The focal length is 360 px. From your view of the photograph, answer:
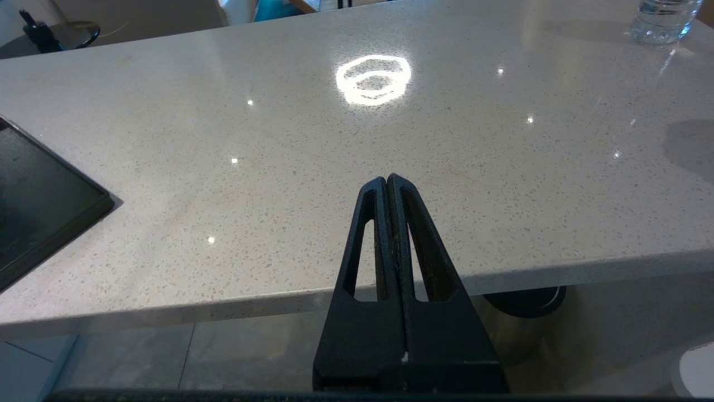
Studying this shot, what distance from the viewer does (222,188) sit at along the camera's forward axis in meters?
0.395

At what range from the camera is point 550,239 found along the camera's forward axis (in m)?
0.303

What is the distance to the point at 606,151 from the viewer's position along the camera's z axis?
1.189ft

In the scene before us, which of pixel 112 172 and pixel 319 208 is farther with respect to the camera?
pixel 112 172

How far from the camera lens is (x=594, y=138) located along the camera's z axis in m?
0.377

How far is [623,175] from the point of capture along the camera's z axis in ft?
1.112

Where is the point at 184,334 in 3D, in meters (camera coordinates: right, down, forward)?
(-0.574, 0.420, 1.154)

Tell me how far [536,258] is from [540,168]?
0.110 metres

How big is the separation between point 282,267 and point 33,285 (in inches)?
9.80

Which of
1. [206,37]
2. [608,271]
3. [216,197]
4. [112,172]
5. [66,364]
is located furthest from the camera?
[66,364]

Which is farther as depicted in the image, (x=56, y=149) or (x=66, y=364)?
(x=66, y=364)

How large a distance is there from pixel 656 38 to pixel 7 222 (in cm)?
82.9

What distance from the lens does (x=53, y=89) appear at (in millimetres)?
615

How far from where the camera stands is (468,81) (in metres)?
0.474

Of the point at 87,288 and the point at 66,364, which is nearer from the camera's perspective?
the point at 87,288

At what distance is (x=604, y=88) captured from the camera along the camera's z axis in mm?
429

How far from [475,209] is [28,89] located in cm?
79.1

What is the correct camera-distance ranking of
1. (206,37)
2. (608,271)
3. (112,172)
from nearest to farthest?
1. (608,271)
2. (112,172)
3. (206,37)

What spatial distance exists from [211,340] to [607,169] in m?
1.159

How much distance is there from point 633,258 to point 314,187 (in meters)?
0.291

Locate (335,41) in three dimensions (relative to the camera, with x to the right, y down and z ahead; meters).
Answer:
(-0.043, -0.275, 0.598)

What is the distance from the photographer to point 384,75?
511mm

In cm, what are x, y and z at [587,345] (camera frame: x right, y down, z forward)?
(52.0, 32.2, 81.7)
